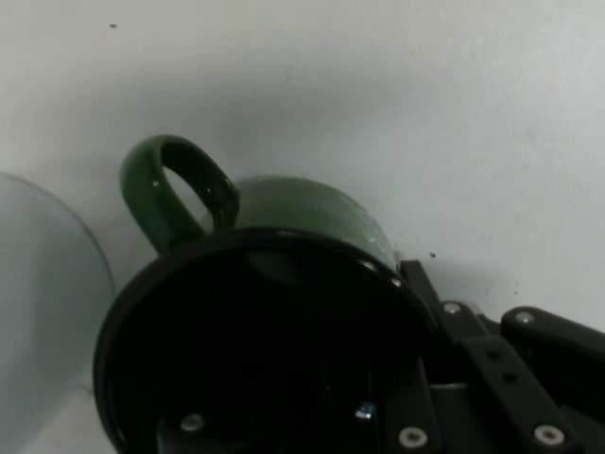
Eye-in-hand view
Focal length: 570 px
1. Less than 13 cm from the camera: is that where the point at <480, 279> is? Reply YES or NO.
NO
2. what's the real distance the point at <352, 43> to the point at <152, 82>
Looks like 7.2 cm.
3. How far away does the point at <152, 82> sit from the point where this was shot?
I'd say 20.6 cm.
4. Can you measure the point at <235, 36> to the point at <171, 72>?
Roughly 2.7 cm in a straight line.
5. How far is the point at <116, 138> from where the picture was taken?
The point at <116, 138> sits about 21.1 cm away.
